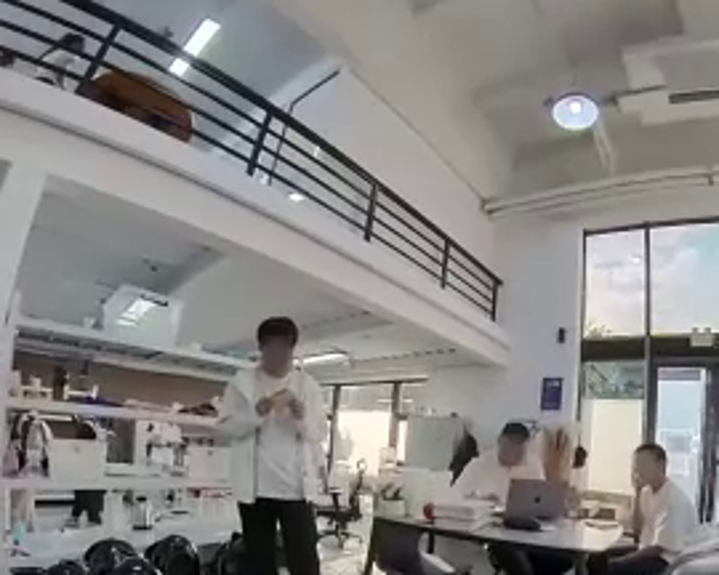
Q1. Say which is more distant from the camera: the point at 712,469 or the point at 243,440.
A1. point at 712,469

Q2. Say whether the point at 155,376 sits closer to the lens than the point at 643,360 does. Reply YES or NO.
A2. NO

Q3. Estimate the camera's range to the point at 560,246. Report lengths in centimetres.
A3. 532

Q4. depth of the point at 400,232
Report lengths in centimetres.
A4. 451

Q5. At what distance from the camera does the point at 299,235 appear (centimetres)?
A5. 331

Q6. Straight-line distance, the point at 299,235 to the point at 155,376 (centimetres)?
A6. 511

